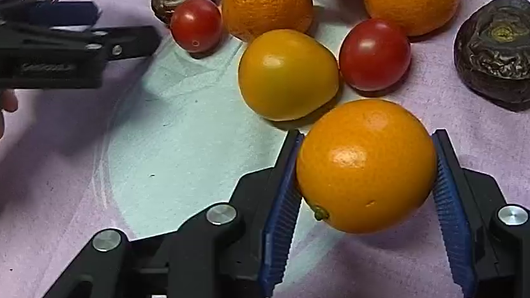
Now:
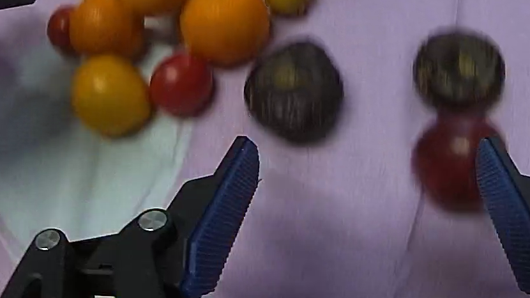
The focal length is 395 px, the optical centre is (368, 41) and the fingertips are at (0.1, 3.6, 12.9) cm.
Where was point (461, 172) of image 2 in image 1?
out of view
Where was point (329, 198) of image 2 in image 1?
out of view
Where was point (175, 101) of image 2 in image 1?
[373, 72]
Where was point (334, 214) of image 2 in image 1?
out of view
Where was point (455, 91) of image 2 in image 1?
out of view
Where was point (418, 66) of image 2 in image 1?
out of view
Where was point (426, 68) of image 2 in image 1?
out of view
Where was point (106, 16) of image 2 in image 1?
out of view
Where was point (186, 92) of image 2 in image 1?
[387, 60]
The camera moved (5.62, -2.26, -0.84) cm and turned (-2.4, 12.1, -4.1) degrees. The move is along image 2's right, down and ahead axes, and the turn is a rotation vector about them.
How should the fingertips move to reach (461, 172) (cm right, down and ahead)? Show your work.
Same point in image 1: out of view, so can't triangulate
Depth by eye ≈ 13.2 cm
Right of the camera ≈ 3.3 cm
Down from the camera ≈ 4.7 cm
From the fingertips = (right, down, depth) − fingertips = (3.3, 4.7, 13.2) − (0.1, 3.6, 12.9) = (3.2, 1.1, 0.3) cm
Between the fingers? maybe
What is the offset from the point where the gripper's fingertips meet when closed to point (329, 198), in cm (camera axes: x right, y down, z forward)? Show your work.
Same point in image 1: out of view, so can't triangulate
Depth by eye ≈ 15.3 cm
Right of the camera ≈ -1.6 cm
Down from the camera ≈ 6.5 cm
From the fingertips = (right, down, depth) − fingertips = (-1.6, 6.5, 15.3) − (0.1, 3.6, 12.9) = (-1.7, 2.9, 2.4) cm
Between the fingers? no
